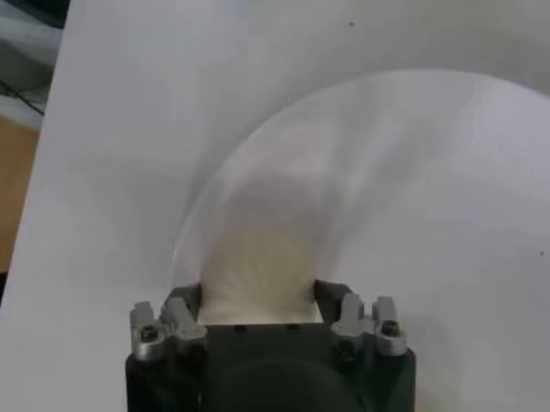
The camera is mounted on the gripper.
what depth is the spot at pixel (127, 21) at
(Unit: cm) Along the camera's viewing axis, the spot at pixel (127, 21) is 26.0 cm out.
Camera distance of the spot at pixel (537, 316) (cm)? The camera is separated from the spot at pixel (537, 316) by 24.6 cm.
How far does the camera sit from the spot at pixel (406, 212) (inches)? Seen from the camera, the spot at pixel (406, 212) lies at a depth of 9.8 in.
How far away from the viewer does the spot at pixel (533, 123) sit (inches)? The range from the camera to the spot at pixel (533, 123) is 9.3 in.
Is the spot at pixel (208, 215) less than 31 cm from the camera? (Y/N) Y.
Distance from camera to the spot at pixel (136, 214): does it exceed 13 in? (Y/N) N.
